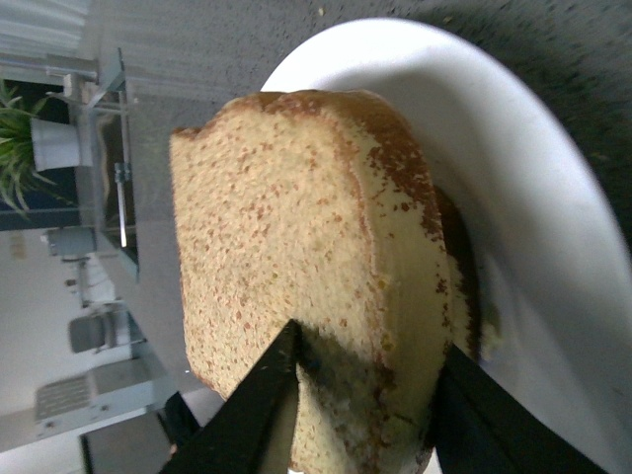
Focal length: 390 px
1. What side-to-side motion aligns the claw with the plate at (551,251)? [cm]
right: 4.5
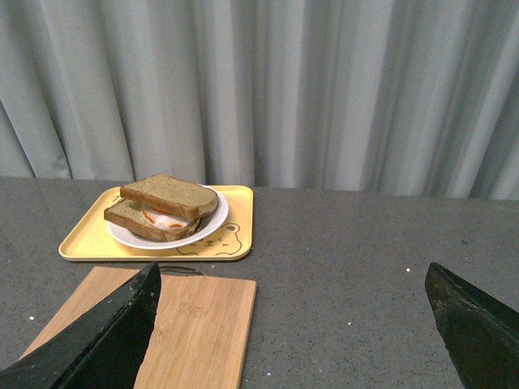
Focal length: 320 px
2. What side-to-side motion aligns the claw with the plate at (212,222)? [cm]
left: 8.8
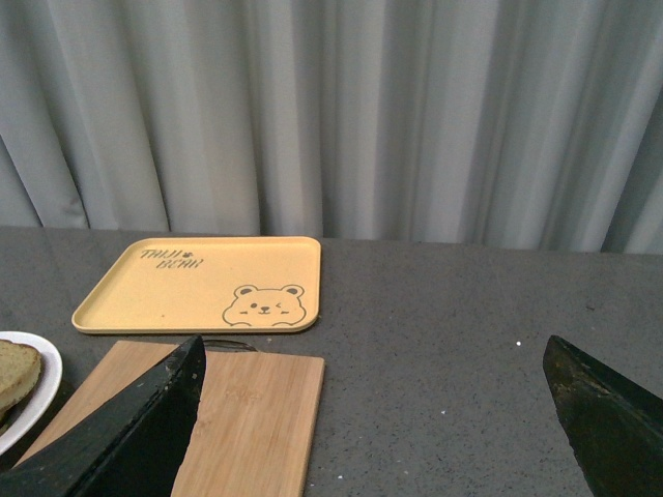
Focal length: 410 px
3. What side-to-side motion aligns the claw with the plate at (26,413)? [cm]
left: 29.5
